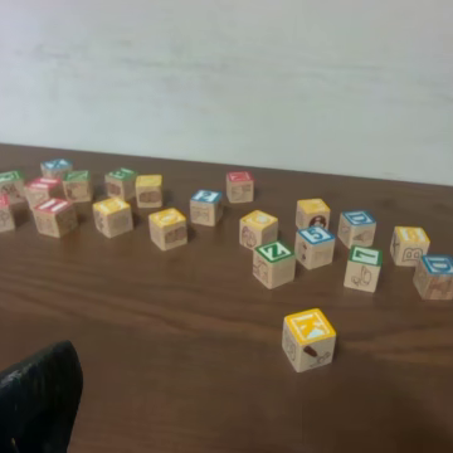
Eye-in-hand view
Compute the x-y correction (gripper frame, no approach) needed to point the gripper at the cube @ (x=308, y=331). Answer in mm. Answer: 21mm to the right, 123mm down.
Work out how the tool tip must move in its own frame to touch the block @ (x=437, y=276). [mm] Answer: 142mm to the right, 123mm down, 244mm forward.
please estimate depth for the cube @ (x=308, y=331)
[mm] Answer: 297mm.
